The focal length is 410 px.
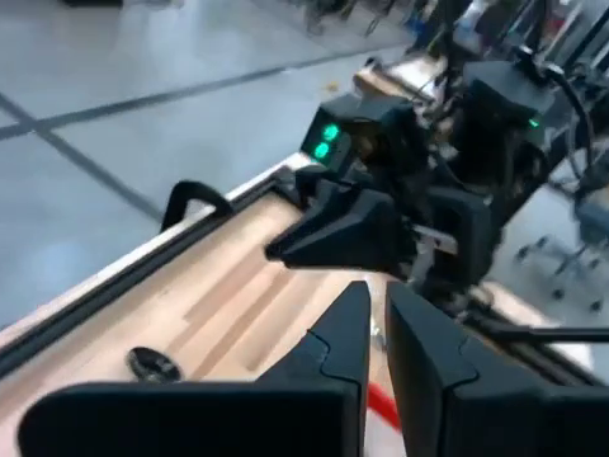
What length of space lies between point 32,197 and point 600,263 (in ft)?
11.234

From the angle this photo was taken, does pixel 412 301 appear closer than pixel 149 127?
Yes

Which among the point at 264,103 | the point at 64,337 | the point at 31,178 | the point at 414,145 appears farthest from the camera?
the point at 264,103

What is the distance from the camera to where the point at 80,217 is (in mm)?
1707

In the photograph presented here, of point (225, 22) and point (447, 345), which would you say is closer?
point (447, 345)

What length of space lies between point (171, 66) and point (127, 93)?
22.92 inches

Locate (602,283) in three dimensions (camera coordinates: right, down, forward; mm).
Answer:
(2158, 401, 2767)

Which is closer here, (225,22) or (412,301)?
(412,301)

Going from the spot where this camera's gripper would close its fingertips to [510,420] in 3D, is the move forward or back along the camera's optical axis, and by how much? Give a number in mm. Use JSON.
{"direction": "back", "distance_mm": 64}

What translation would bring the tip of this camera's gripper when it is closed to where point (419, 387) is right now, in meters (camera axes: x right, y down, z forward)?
(0.002, 0.011, -0.030)

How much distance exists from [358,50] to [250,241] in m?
4.996

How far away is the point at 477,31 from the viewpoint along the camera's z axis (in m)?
2.781

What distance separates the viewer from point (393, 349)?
9.5 cm

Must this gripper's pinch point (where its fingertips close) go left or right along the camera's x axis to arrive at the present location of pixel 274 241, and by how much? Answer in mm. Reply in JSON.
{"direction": "left", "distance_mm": 41}

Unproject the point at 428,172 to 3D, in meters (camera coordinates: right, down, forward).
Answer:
(0.092, -0.042, 0.299)

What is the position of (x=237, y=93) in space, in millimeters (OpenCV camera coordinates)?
(-484, -997, 3096)

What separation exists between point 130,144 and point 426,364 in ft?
7.667

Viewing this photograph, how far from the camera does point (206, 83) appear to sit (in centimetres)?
300.2

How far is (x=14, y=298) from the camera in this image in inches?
54.18

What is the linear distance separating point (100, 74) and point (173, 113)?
48.3 cm

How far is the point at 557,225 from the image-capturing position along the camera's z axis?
124.94 inches

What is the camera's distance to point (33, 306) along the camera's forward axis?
137.6 cm

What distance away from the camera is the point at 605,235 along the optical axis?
247.1 cm

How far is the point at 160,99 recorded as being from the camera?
102.86 inches

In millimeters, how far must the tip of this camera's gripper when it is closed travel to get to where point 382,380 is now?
500

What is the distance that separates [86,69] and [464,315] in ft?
8.647

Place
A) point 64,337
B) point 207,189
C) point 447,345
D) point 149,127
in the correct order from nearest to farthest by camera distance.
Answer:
1. point 447,345
2. point 64,337
3. point 207,189
4. point 149,127
